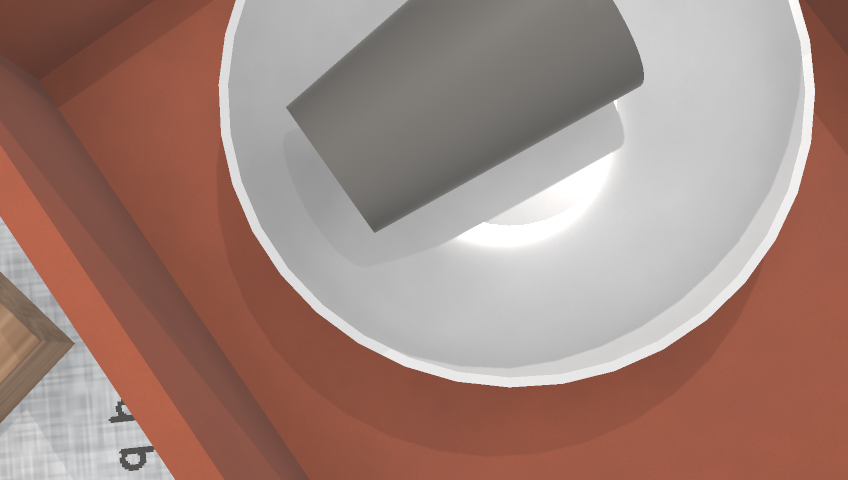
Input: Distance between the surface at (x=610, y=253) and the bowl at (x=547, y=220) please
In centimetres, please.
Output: 2.5 centimetres
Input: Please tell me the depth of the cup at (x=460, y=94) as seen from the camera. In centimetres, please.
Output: 38.5 centimetres
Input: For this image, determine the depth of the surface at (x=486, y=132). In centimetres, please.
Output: 39.1 centimetres
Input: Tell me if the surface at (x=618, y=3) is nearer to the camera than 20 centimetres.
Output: no
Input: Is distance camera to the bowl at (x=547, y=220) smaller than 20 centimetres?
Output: no
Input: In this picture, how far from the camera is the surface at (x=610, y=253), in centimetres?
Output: 43.5 centimetres
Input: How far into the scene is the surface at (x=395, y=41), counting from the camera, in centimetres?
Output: 39.1 centimetres
